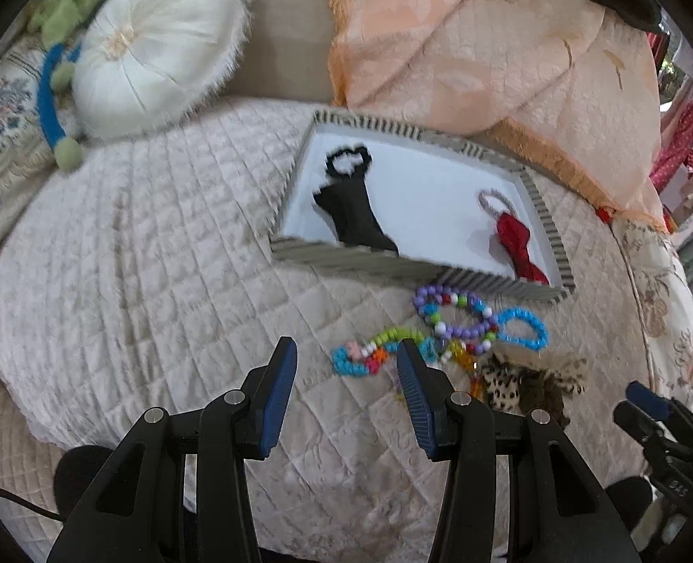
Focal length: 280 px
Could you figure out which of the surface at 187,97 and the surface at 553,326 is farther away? surface at 187,97
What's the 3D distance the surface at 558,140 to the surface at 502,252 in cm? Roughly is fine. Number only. 33
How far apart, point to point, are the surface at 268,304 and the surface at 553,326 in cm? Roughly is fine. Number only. 33
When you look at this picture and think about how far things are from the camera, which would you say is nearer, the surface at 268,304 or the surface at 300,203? surface at 268,304
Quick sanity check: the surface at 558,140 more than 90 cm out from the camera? nope
